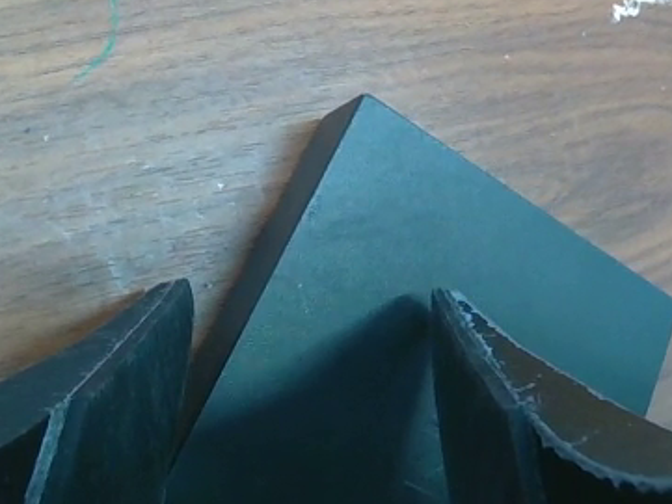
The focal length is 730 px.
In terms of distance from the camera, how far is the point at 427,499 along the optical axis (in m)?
0.151

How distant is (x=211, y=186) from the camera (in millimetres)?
165

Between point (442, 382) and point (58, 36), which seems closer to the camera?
point (442, 382)

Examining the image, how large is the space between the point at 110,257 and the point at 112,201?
0.47 inches

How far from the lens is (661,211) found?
215 mm

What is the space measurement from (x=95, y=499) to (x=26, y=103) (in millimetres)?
93

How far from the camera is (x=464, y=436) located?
0.359ft

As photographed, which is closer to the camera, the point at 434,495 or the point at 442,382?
the point at 442,382

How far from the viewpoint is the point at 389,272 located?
151 mm

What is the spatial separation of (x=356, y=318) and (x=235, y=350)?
0.99 inches

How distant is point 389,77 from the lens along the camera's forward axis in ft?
0.601

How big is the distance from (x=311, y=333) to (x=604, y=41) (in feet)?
0.438

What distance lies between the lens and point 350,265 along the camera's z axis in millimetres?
148

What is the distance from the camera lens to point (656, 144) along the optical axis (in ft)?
0.708

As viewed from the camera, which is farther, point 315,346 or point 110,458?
point 315,346

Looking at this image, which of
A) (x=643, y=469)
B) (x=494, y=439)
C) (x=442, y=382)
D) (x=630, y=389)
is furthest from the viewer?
(x=630, y=389)

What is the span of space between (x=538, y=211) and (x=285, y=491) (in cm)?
8.2

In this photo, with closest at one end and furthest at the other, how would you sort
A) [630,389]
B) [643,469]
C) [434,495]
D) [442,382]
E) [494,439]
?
1. [643,469]
2. [494,439]
3. [442,382]
4. [434,495]
5. [630,389]

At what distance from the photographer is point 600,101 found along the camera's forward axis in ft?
0.685

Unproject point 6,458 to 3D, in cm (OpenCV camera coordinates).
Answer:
(-3.1, 1.9, 7.0)

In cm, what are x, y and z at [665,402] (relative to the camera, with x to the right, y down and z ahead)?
(9.5, 4.3, 21.1)

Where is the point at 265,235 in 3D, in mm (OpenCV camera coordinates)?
(-16, -4, 163)

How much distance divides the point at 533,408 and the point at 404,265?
0.069m
